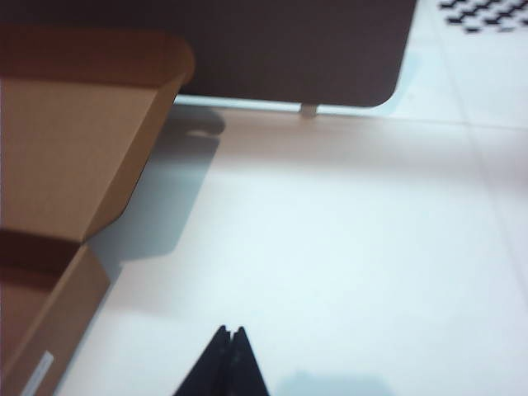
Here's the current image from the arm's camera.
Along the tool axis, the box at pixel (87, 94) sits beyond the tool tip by 32.6 centimetres.
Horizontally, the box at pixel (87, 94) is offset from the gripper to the left.
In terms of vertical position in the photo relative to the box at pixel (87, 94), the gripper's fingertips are further down.
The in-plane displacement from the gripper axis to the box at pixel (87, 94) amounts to 18.8 centimetres left and 3.3 centimetres down.
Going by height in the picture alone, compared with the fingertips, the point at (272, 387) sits lower.
